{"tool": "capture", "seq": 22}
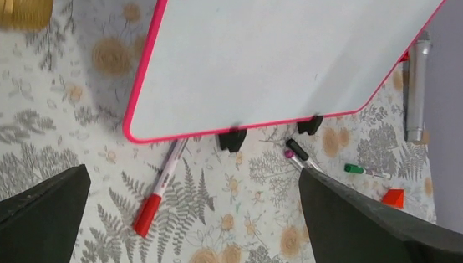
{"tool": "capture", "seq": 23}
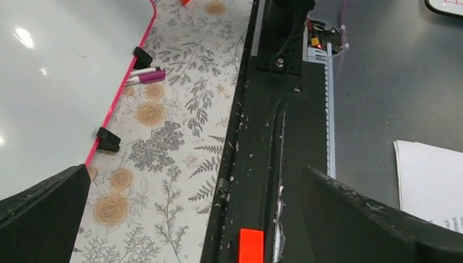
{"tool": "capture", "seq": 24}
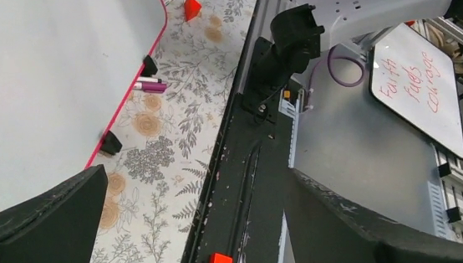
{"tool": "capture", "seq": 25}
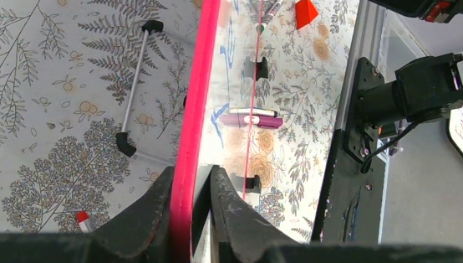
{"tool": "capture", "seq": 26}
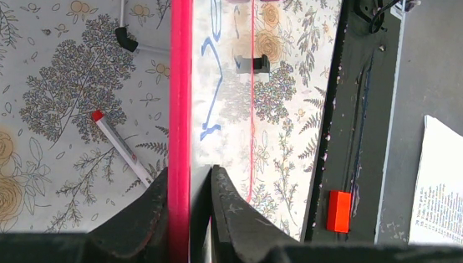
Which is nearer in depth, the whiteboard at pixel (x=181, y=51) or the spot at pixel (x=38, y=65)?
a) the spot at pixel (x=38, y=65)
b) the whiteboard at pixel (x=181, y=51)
b
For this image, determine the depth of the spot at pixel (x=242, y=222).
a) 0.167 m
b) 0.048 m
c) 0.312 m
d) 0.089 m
d
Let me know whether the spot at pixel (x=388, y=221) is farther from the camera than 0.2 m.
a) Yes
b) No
a
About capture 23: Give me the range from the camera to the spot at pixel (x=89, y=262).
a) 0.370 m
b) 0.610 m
a
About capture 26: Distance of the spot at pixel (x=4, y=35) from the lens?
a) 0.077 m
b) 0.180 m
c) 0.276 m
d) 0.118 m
c
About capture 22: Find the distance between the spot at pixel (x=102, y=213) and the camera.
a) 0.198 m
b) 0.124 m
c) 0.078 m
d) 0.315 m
d
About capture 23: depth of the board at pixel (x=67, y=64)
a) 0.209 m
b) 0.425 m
b
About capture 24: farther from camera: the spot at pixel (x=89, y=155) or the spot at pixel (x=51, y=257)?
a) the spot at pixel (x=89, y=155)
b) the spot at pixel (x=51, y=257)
a
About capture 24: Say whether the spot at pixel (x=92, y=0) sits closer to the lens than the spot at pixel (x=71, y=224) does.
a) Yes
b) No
b
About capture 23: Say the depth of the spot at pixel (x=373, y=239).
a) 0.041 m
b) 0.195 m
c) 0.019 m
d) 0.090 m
d
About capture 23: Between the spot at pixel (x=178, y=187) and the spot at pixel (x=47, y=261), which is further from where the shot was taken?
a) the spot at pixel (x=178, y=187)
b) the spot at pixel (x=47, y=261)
a
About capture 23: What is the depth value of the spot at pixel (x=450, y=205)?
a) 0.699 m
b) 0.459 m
b
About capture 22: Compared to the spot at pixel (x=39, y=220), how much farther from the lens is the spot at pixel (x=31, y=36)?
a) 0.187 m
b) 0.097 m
a
